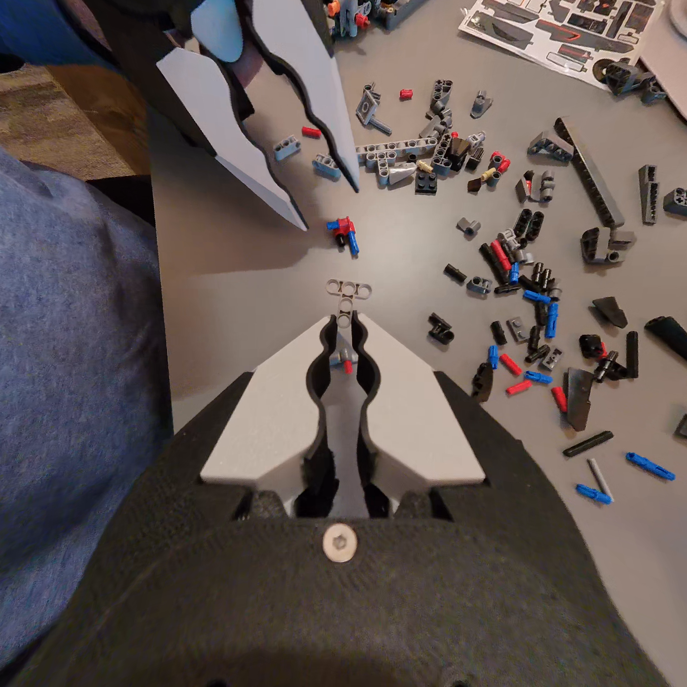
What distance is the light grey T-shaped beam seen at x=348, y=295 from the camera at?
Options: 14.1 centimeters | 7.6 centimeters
14.1 centimeters
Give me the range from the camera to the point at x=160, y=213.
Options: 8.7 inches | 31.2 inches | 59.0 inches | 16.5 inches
8.7 inches
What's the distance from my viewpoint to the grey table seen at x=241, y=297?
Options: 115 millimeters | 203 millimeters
203 millimeters
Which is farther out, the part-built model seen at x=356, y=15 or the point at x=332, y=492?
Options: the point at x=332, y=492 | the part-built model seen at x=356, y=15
the part-built model seen at x=356, y=15
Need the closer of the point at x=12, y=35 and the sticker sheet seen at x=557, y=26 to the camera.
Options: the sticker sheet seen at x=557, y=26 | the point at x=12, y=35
the point at x=12, y=35
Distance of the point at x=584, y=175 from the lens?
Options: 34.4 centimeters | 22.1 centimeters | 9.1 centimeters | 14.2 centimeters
22.1 centimeters
